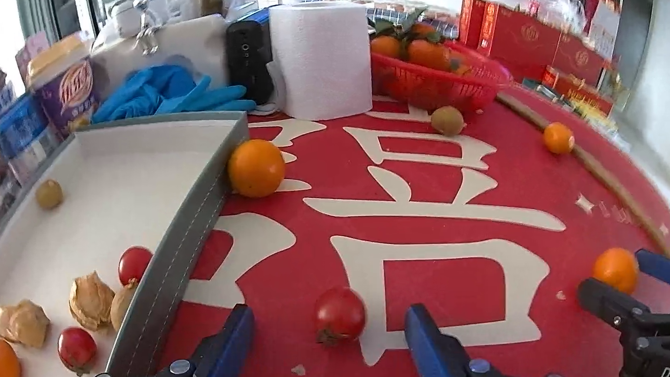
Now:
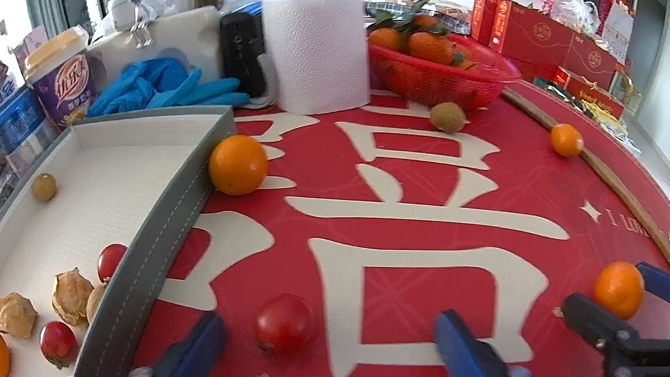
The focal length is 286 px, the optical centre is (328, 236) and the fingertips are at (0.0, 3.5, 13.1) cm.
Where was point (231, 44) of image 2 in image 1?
[238, 52]
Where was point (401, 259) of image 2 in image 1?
[416, 253]
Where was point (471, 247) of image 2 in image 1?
[478, 239]
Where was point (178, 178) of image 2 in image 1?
[200, 181]
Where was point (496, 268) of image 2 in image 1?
[502, 258]
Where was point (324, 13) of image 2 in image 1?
[330, 23]
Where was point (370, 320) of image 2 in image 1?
[394, 308]
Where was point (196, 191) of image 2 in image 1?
[216, 194]
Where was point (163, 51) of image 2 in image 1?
[169, 59]
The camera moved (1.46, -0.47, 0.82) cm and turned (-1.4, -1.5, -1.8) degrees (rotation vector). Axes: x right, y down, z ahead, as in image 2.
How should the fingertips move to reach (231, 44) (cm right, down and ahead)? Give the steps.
Same point in image 1: (238, 52)
Lens distortion: too large to triangulate
Estimated depth ≈ 19.7 cm
Right of the camera ≈ -8.5 cm
Down from the camera ≈ -16.7 cm
Offset = (right, down, depth) − fingertips = (-8.5, -16.7, 19.7) − (0.0, 3.5, 13.1) = (-8.5, -20.2, 6.6) cm
Between the fingers? no
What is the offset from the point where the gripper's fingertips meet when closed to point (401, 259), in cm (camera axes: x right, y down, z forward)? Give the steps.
Same point in image 1: (416, 253)
Lens distortion: small
With the camera's turn undone = (416, 253) rotated by (1.4, 1.5, 1.8) degrees = (424, 249)
Shift in x = 424 − 401 = 23 px
Pixels from centre = 424 − 328 = 96 px
Depth = (focal length × move right − pixels from centre × move ahead) ÷ shift = (286 × 1.46 − 96 × 0.82) ÷ 23 = (417.56 − 78.72) ÷ 23 = 338.84 ÷ 23 = 14.7 cm
Right of the camera = (x − centre x) × depth ÷ focal length = (401 − 328) × 14.7 ÷ 286 = 3.8 cm
Down from the camera = (y − centre y) × depth ÷ focal length = (259 − 236) × 14.7 ÷ 286 = 1.2 cm
Offset = (right, down, depth) − fingertips = (3.8, 1.2, 14.7) − (0.0, 3.5, 13.1) = (3.8, -2.3, 1.6) cm
Between the fingers? no
